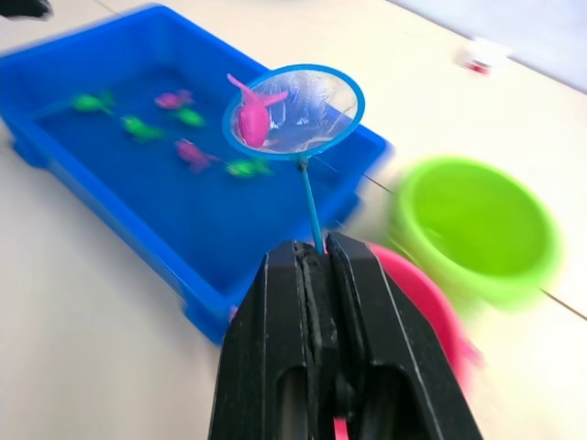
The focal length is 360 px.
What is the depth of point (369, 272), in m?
0.069
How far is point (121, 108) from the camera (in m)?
0.370
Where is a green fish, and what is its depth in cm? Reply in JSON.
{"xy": [143, 133], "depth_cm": 35.3}
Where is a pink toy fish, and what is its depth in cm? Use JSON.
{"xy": [170, 101], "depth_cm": 38.5}
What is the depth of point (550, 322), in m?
0.308
